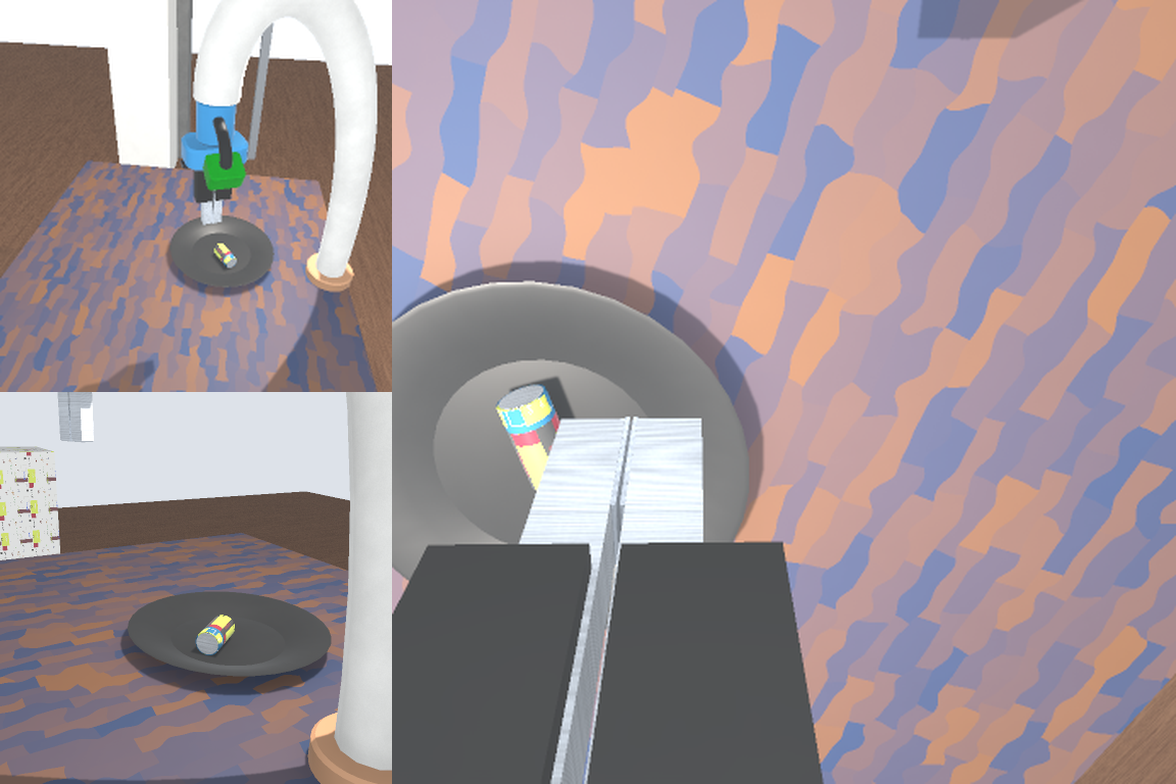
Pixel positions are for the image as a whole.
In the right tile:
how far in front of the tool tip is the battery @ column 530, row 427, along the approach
18.2cm
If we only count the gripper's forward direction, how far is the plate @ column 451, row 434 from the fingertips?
20.8cm
